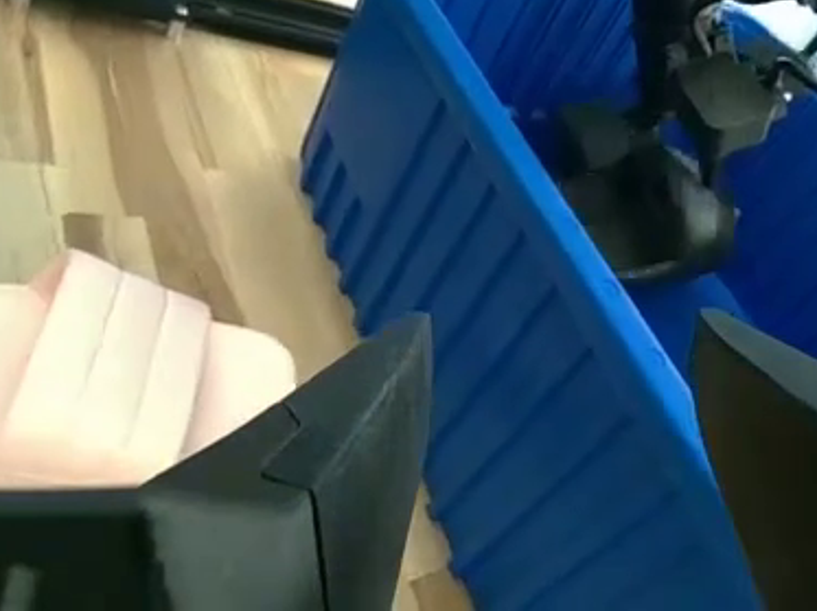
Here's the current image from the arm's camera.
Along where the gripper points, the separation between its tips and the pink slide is 153 millimetres.
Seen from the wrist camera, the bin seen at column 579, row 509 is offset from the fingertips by 23 millimetres to the right.
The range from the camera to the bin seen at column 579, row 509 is 302 millimetres.
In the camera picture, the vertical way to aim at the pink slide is down.
